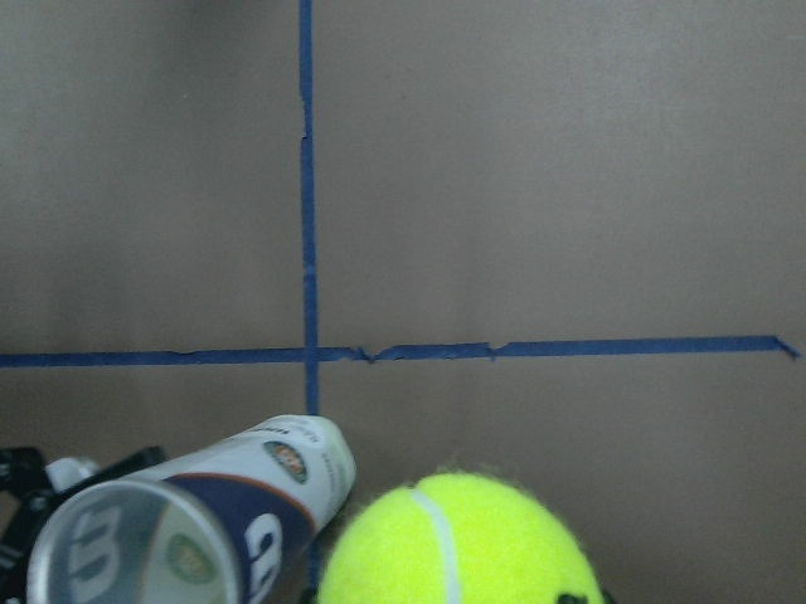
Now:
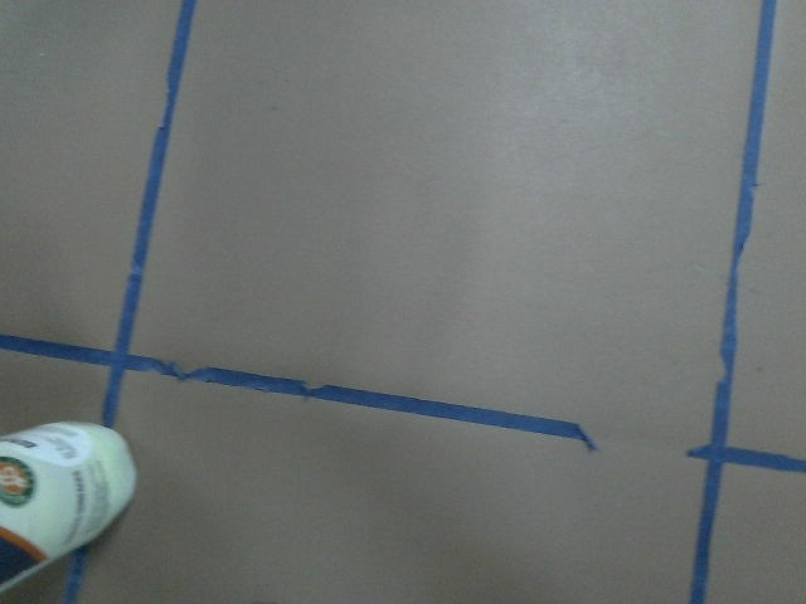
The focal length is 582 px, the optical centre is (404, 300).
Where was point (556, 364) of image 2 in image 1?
[738, 279]
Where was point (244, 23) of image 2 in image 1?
[362, 23]
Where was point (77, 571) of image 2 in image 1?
[314, 557]
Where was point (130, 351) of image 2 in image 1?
[319, 345]
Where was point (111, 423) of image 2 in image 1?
[317, 413]
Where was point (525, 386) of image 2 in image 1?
[711, 307]
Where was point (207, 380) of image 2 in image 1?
[396, 359]
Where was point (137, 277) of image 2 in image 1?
[311, 276]
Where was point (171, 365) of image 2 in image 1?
[360, 350]
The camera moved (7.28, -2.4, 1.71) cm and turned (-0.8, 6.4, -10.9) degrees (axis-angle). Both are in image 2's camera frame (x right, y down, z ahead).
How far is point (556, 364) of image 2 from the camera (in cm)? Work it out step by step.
Same point in image 1: (738, 279)
Lens distortion: small
Without the rotation = (738, 279) rotated by (0.8, -6.4, 10.9) degrees = (656, 326)
Shift in x = 656 - 556 = 100 px
Pixels from centre = 656 - 404 = 252 px
Depth = (focal length * move right - pixels from centre * move ahead) / shift = (582 * 7.28 - 252 * 1.71) / 100 = (4236.96 - 430.92) / 100 = 3806.04 / 100 = 38.1 cm
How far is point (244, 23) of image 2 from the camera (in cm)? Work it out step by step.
Same point in image 1: (362, 23)
Lens distortion: small
Without the rotation = (362, 23) rotated by (0.8, -6.4, 10.9) degrees = (351, 1)
Shift in x = 351 - 244 = 107 px
Pixels from centre = 351 - 404 = -53 px
Depth = (focal length * move right - pixels from centre * move ahead) / shift = (582 * 7.28 - (-53) * 1.71) / 107 = (4236.96 - (-90.63)) / 107 = 4327.59 / 107 = 40.4 cm
